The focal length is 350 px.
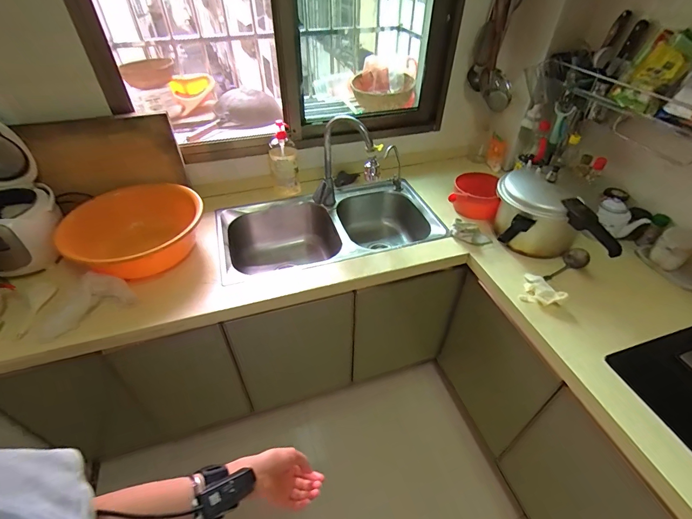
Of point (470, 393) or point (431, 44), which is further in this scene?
point (470, 393)

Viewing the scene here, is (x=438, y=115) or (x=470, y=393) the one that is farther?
(x=470, y=393)

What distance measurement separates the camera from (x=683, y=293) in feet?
3.221

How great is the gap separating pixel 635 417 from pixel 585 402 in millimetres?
97

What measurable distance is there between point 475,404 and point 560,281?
2.775ft

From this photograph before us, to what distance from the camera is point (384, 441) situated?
1.757 meters

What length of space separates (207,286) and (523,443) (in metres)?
1.405

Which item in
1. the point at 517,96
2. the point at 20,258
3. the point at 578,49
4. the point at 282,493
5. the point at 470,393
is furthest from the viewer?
the point at 470,393

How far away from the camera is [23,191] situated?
0.989 meters

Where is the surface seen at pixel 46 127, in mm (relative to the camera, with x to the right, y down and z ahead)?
(-791, -350, 934)

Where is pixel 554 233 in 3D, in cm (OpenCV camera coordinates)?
(61.5, -7.7, 104.4)

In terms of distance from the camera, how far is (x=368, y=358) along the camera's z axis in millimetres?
1569

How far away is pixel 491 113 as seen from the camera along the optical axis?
1.363 meters

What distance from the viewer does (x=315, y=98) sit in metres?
1.644

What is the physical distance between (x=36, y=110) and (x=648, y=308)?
1.850 meters

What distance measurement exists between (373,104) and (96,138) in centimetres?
103.4

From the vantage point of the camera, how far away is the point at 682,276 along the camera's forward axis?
3.369 feet

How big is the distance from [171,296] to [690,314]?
1.361 meters

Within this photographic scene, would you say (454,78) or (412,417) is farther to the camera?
(412,417)

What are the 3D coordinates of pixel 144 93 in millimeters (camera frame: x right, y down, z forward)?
(-723, -597, 1268)

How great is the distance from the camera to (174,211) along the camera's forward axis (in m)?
1.110

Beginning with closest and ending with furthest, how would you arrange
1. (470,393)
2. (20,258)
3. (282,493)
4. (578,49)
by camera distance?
(282,493) < (20,258) < (578,49) < (470,393)

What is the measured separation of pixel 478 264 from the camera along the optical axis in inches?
43.70
